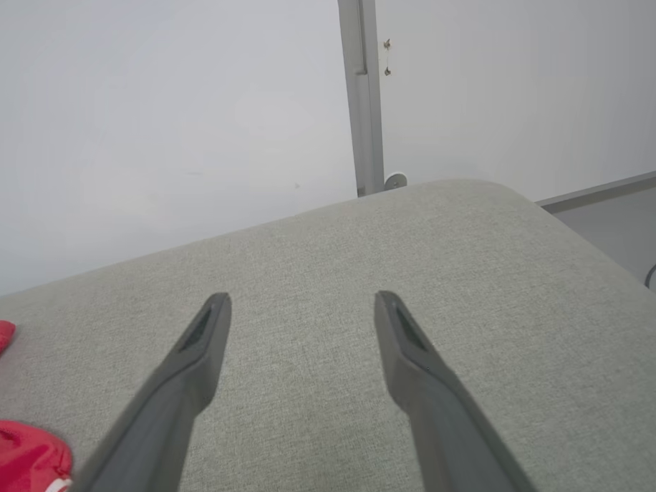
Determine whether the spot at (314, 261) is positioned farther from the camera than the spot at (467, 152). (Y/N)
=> N.
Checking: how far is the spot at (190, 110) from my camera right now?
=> 0.459 m.
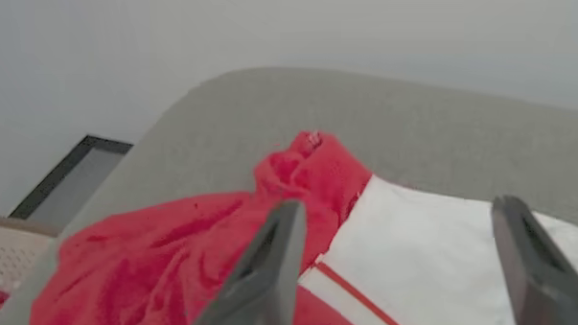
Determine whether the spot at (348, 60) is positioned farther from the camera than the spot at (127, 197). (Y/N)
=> Y.
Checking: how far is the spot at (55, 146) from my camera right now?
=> 0.820 m.
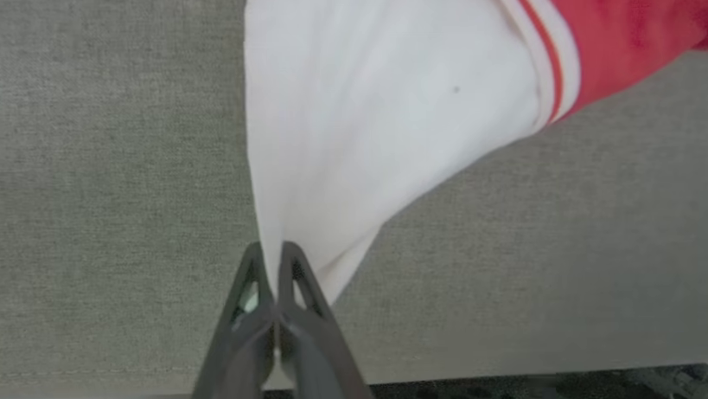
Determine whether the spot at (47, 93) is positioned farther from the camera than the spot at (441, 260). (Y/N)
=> N.
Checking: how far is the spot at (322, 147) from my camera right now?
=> 0.144 m.
